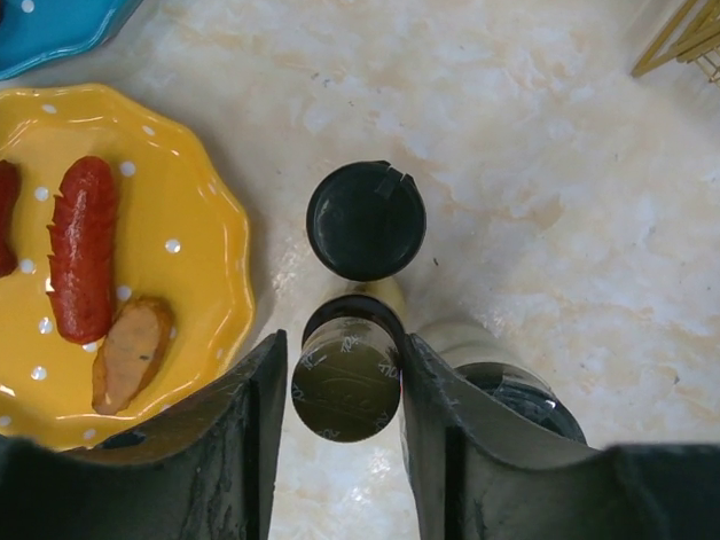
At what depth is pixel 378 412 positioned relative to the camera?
0.405ft

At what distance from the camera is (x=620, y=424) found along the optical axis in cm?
27.8

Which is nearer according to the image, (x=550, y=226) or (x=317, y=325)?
(x=317, y=325)

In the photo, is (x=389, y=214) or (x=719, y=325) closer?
(x=389, y=214)

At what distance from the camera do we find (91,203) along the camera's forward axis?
24.2 centimetres

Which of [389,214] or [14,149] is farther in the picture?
[14,149]

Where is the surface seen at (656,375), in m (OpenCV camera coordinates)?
(0.165, 0.059, 0.275)

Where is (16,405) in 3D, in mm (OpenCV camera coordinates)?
(-192, 76, 273)

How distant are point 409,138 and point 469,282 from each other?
3.35 inches

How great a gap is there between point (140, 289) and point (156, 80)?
0.12 m

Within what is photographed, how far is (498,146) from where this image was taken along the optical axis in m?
0.27

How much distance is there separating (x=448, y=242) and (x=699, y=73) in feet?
0.52

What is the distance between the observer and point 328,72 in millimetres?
267

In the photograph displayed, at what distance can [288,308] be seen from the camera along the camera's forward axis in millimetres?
278

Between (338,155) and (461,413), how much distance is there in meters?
0.21

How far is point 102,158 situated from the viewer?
0.26m

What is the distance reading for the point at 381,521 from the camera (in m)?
0.29

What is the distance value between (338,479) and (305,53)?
0.24 m

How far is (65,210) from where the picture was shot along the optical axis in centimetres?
24.1

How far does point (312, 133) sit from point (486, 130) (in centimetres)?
9.4

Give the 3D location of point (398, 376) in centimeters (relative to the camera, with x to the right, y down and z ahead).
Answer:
(1.0, 2.7, 12.4)
